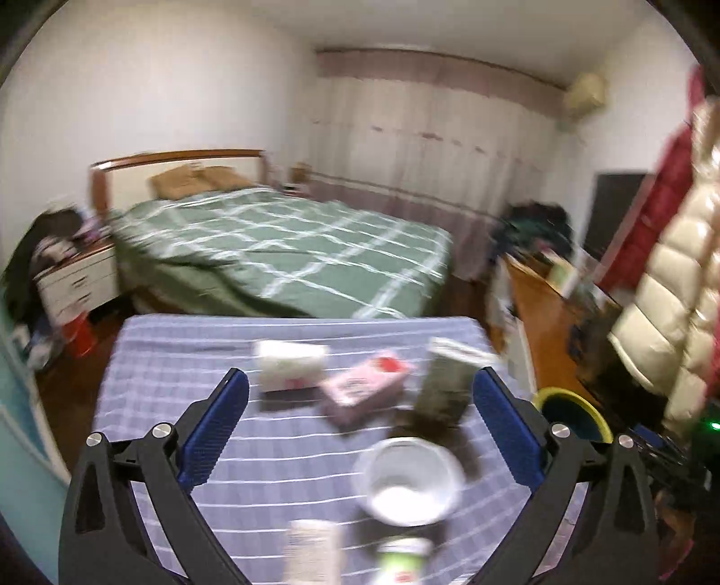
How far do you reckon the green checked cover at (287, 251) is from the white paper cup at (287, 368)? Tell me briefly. The green checked cover at (287, 251) and the white paper cup at (287, 368) are 100.7 centimeters apart.
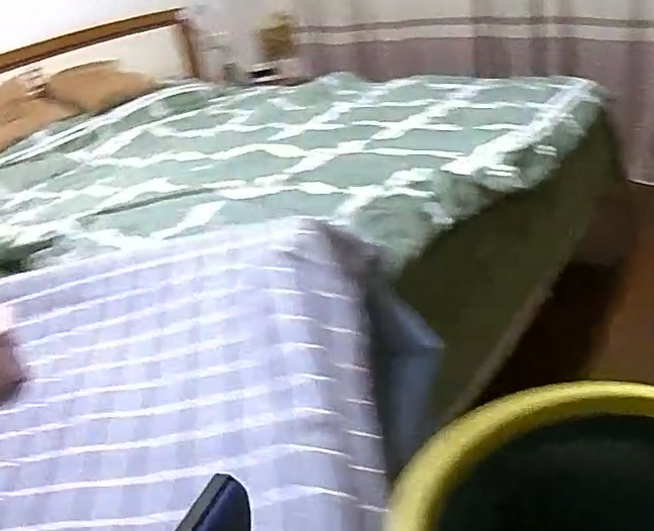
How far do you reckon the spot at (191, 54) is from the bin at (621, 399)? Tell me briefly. The spot at (191, 54) and the bin at (621, 399) are 319.4 centimeters apart.
